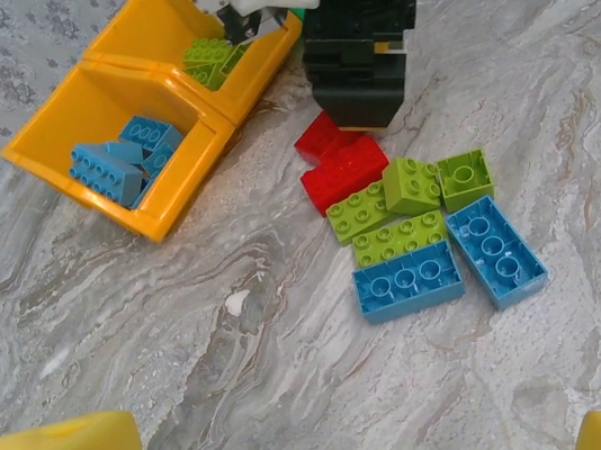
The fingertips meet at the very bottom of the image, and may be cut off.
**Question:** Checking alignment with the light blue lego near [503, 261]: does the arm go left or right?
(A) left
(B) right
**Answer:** (B) right

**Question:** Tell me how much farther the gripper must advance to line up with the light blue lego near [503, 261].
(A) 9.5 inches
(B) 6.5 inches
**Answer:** (B) 6.5 inches

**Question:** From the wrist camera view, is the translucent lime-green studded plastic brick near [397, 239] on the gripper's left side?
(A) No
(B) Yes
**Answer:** (A) No

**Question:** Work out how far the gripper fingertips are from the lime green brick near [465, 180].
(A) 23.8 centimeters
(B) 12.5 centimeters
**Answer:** (A) 23.8 centimeters

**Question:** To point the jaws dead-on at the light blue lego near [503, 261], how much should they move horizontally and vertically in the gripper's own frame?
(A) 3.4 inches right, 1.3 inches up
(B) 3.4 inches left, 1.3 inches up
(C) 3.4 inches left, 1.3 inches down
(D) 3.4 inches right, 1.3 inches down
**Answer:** (D) 3.4 inches right, 1.3 inches down

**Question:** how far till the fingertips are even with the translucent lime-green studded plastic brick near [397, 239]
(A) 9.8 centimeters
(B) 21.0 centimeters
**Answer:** (B) 21.0 centimeters

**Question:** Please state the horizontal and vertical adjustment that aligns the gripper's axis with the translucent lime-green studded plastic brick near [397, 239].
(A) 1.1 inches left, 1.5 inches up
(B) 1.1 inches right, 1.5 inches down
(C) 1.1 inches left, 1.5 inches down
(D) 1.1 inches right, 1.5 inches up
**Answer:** (B) 1.1 inches right, 1.5 inches down

